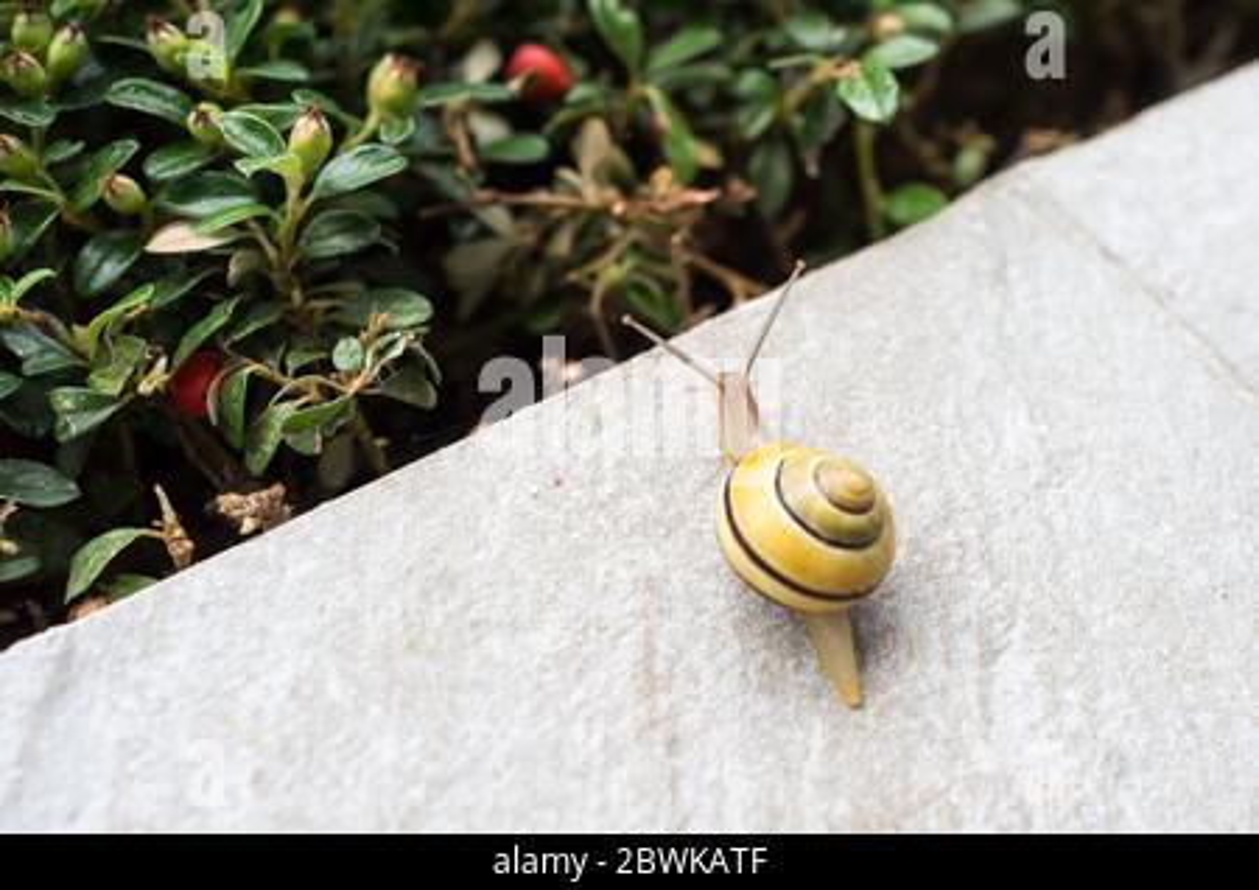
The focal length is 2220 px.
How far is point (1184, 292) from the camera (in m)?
0.295
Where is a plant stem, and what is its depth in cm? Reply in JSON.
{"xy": [868, 180], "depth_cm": 32.4}
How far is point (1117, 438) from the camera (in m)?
0.276
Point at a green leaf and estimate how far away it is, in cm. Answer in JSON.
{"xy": [390, 306], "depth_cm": 27.5}
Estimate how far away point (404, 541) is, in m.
0.256
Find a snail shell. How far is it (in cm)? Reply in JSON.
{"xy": [807, 527], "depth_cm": 24.1}
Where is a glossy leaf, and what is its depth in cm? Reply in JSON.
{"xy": [356, 172], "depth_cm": 26.9}
